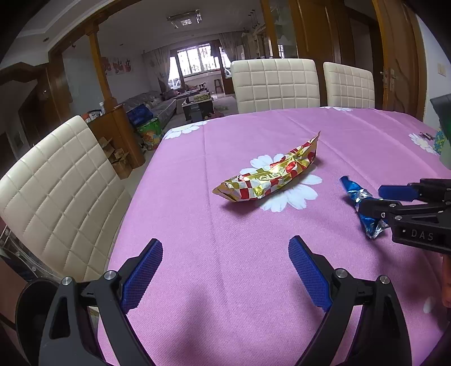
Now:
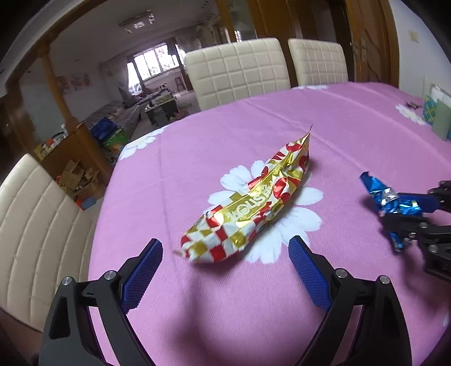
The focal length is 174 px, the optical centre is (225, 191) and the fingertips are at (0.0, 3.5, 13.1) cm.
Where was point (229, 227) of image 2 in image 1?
[253, 182]
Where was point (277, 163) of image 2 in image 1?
[292, 155]
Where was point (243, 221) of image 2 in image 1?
[263, 180]
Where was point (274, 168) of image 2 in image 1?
[290, 158]
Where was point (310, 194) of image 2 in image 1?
[312, 178]
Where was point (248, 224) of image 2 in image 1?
[266, 182]
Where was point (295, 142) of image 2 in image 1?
[306, 141]
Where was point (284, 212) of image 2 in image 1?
[292, 185]
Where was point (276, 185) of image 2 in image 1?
[288, 166]
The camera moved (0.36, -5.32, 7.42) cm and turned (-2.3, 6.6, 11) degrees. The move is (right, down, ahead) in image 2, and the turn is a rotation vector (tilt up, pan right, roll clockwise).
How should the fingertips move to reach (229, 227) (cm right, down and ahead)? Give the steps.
In image 1: (253, 182)
Lens distortion: small
Corrected for the turn = (253, 182) rotated by (2.3, -6.6, -11) degrees = (230, 172)
Parallax in y = 172 - 227 = -55 px
Pixels from centre = 172 - 191 = -19 px
Depth = (focal length * move down - pixels from centre * move ahead) / parallax = (174 * (-5.32) - (-19) * 7.42) / (-55) = (-925.68 - (-140.98)) / (-55) = -784.7 / (-55) = 14.3 cm
Right of the camera = (x - centre x) * depth / focal length = (229 - 225) * 14.3 / 174 = 0.3 cm
Down from the camera = (y - centre y) * depth / focal length = (227 - 191) * 14.3 / 174 = 3.0 cm
From the fingertips = (right, down, depth) - fingertips = (0.3, 3.0, 14.3) - (0.0, 3.5, 13.1) = (0.3, -0.5, 1.2) cm
Is that point where the fingertips would close? maybe
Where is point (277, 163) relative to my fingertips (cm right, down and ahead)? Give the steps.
In image 1: (292, 155)
Lens distortion: too large to triangulate
Depth ~ 18.0 cm
Right of the camera ~ 5.6 cm
Down from the camera ~ -3.0 cm
From the fingertips = (right, down, depth) - fingertips = (5.6, -3.0, 18.0) - (0.0, 3.5, 13.1) = (5.6, -6.5, 4.9) cm
Is that point where the fingertips would close? no
